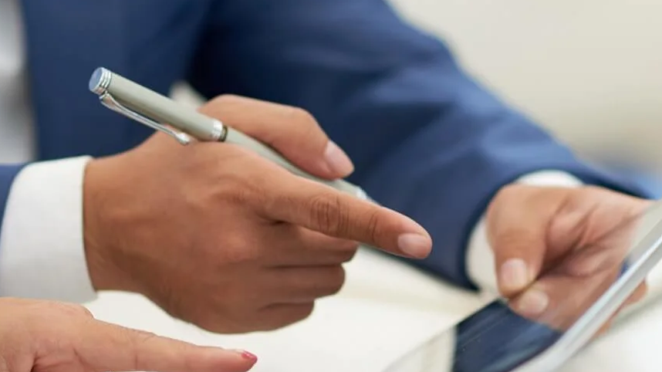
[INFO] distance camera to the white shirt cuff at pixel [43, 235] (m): 1.023
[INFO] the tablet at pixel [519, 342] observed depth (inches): 32.0
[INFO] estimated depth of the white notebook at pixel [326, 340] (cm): 105.9
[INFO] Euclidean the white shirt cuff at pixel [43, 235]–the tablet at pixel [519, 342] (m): 0.309
